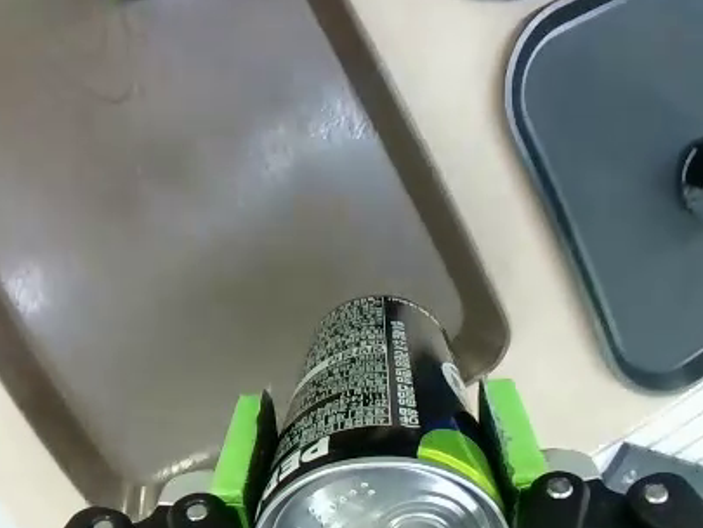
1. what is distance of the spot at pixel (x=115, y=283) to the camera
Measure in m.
0.355 metres, roughly.
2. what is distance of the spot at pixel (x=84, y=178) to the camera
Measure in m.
0.338 metres, roughly.
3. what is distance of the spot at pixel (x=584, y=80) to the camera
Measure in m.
0.339 metres, roughly.
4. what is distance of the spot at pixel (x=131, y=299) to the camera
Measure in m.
0.358 metres, roughly.
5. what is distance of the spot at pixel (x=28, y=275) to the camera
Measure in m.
0.351 metres, roughly.
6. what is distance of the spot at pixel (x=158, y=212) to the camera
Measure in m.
0.345 metres, roughly.
